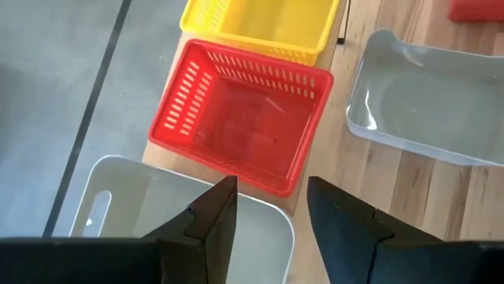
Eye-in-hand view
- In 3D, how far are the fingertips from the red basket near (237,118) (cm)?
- 19.7 centimeters
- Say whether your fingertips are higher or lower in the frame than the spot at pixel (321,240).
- higher
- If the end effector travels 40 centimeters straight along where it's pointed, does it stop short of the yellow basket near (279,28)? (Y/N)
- N
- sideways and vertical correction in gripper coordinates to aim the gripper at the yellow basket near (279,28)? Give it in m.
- 0.020 meters to the right, 0.082 meters up
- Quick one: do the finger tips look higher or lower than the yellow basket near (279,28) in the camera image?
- lower
